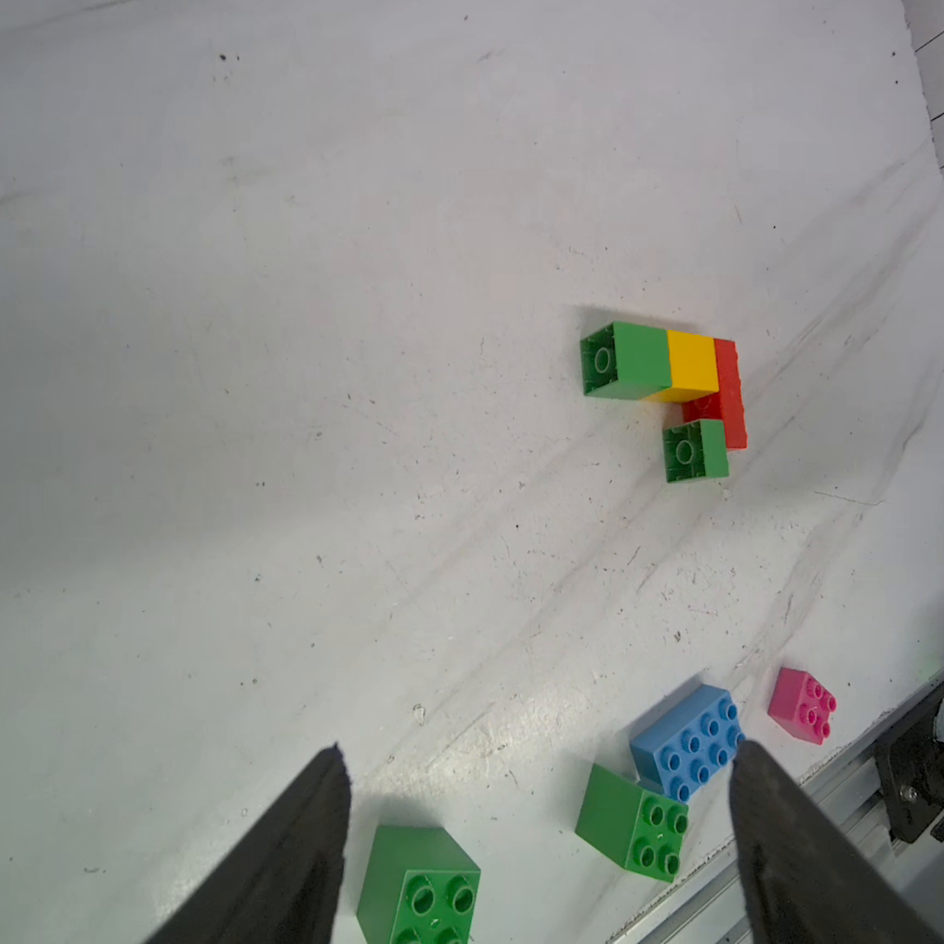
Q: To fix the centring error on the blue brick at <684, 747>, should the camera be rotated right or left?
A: right
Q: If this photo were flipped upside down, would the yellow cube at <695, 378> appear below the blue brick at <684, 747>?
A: yes
